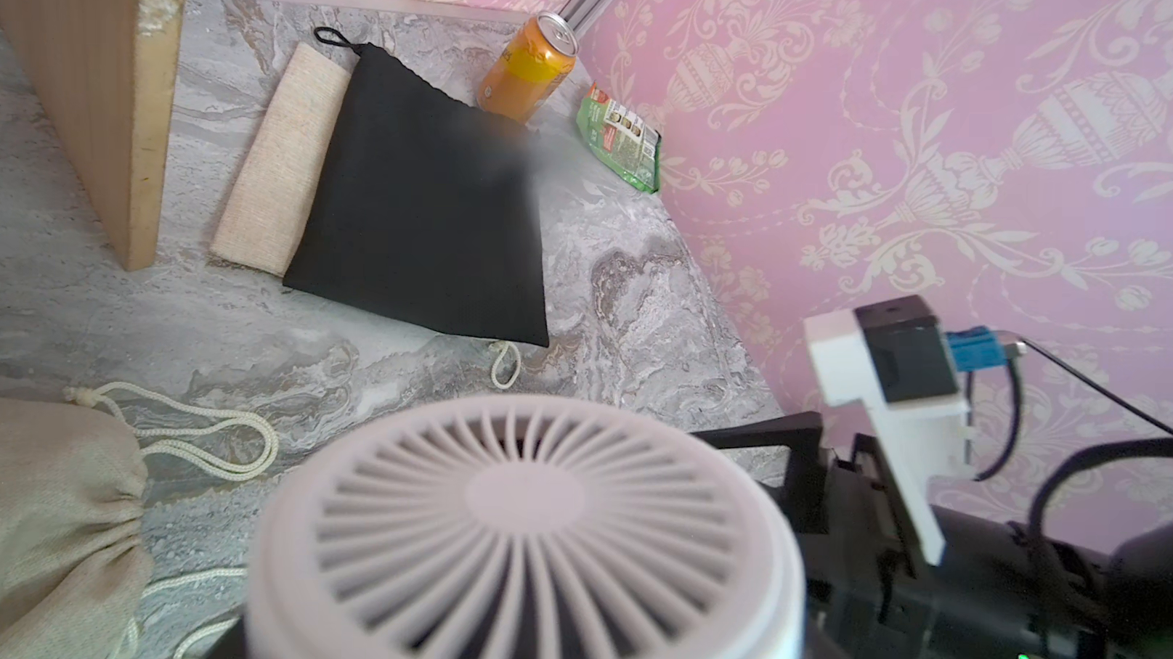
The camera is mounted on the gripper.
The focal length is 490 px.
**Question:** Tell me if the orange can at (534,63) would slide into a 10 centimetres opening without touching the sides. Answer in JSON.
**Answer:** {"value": true}

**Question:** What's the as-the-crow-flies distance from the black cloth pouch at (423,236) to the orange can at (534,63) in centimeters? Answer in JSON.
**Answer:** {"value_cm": 20.4}

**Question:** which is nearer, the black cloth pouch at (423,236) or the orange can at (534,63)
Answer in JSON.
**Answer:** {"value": "black cloth pouch"}

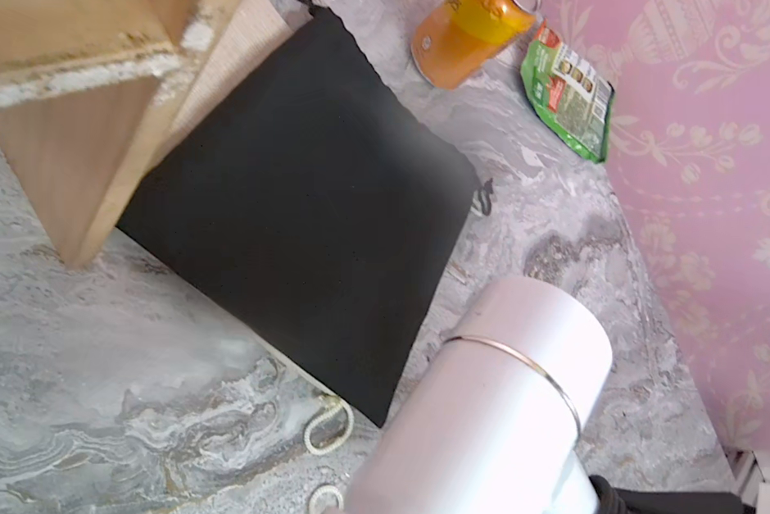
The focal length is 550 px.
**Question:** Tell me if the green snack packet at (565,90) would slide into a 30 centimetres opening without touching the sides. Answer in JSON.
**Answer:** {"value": true}

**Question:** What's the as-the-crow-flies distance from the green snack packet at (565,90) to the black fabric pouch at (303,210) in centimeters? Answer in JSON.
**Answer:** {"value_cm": 40.0}

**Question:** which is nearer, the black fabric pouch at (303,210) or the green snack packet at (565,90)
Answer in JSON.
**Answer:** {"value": "black fabric pouch"}

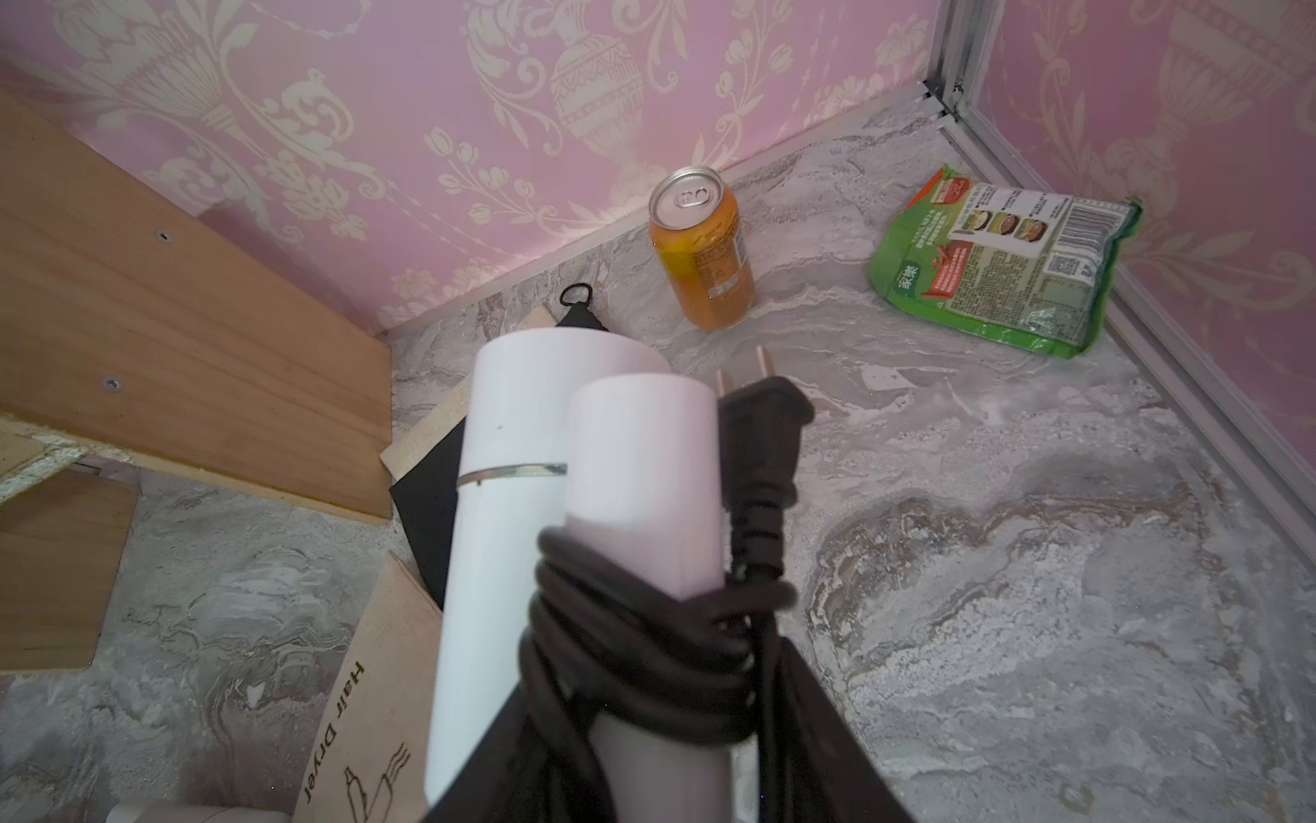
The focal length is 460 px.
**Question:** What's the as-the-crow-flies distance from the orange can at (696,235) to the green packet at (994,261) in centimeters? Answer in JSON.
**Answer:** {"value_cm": 21.4}

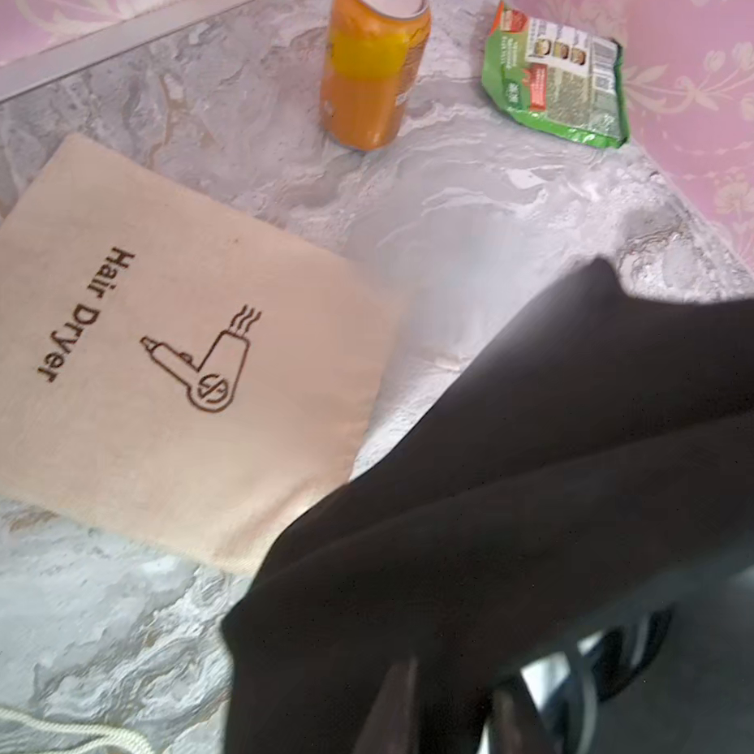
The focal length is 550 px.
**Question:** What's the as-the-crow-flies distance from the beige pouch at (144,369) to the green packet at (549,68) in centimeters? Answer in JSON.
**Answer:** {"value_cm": 42.4}

